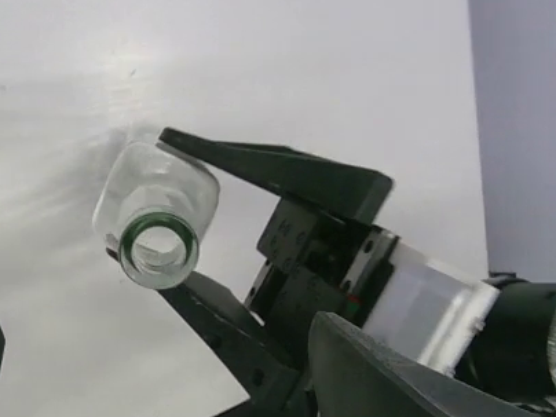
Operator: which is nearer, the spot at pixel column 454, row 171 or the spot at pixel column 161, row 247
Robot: The spot at pixel column 161, row 247 sits closer.
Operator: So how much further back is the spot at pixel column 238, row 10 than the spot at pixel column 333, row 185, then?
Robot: The spot at pixel column 238, row 10 is 0.267 meters farther back.
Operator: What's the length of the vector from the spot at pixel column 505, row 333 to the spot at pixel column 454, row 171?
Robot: I'd say 0.528 meters.
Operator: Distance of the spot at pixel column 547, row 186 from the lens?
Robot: Approximately 0.820 meters.
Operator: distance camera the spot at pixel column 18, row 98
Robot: 0.401 meters or so.
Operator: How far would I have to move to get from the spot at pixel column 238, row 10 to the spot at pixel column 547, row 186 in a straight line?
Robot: ~0.485 meters
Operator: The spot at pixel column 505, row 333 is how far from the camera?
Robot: 0.271 meters.
